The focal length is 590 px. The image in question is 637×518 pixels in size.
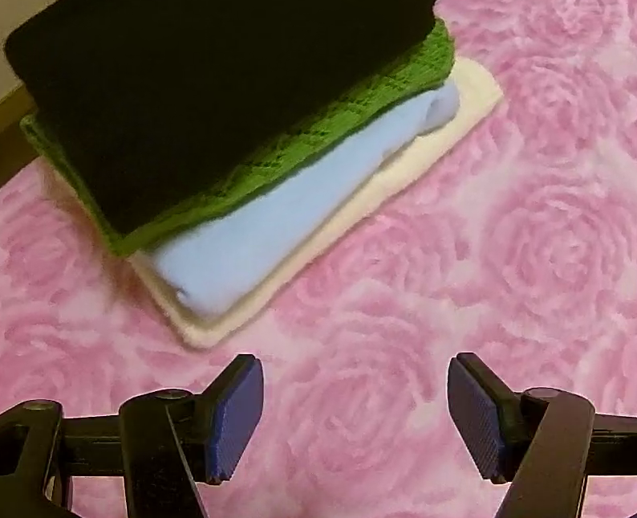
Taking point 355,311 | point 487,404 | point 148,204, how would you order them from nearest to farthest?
point 487,404
point 148,204
point 355,311

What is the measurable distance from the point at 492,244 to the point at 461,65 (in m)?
0.161

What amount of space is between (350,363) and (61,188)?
325 mm

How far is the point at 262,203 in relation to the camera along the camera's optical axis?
39.8 cm

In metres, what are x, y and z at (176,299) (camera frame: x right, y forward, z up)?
(-0.104, 0.422, -0.031)

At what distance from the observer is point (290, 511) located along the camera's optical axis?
37.4 cm

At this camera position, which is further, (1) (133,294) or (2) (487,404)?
(1) (133,294)

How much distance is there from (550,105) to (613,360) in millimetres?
234

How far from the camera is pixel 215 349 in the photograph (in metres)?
0.443

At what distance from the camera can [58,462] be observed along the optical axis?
0.076 metres

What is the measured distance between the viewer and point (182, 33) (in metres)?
0.375

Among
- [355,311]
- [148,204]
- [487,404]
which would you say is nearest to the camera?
[487,404]

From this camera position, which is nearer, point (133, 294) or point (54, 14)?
point (54, 14)

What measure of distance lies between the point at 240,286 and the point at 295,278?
69 mm

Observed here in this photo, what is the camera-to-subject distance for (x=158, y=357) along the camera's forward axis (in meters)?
0.450

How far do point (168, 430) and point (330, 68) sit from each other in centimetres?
31.8

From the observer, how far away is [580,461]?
0.231 feet

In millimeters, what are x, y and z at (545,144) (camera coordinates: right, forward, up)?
(194, 469, 96)

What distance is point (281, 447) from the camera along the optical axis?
0.399 meters

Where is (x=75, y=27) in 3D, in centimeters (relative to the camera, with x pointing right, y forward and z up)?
(-18.3, 38.6, 16.8)

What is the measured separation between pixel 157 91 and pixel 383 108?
16.3 cm

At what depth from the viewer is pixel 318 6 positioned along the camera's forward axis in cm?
37.6

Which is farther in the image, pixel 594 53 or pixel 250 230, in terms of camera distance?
pixel 594 53
